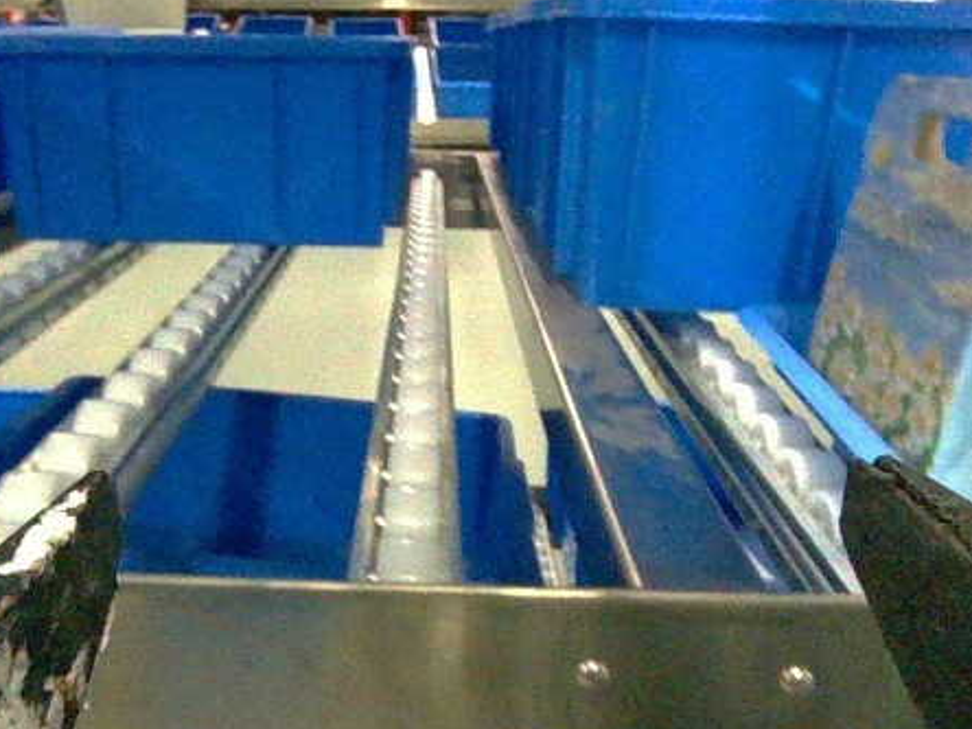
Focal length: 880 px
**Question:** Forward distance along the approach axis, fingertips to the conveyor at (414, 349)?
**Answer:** I'd say 34.9 centimeters.

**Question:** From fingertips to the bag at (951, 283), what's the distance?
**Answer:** Estimated at 28.9 centimeters.

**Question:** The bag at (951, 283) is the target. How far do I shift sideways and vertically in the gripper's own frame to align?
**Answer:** Shift 18.9 centimeters to the right and 8.8 centimeters down.

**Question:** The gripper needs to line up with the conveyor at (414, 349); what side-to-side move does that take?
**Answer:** I'd say 0.5 centimeters to the left.

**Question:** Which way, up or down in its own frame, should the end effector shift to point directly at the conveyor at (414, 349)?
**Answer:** The gripper should go down.

